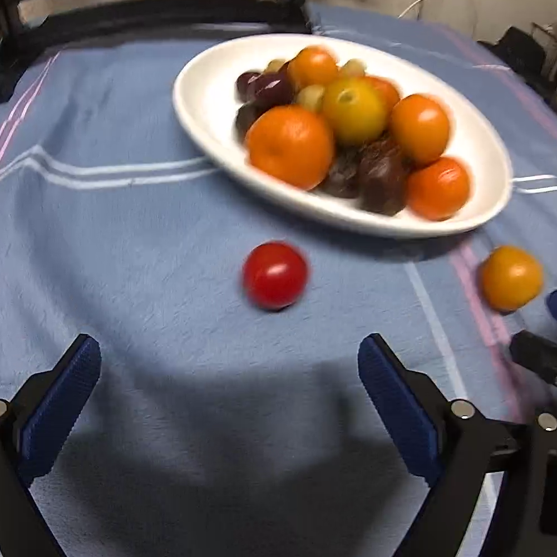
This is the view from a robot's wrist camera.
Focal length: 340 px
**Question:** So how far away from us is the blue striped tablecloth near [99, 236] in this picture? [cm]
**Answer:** 17.3 cm.

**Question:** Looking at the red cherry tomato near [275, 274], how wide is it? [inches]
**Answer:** 1.1 in.

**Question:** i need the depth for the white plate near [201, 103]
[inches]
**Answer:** 9.0 in.

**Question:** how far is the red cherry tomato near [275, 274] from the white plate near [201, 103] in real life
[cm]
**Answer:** 14.8 cm.

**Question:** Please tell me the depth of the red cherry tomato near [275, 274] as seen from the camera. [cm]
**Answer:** 14.1 cm.

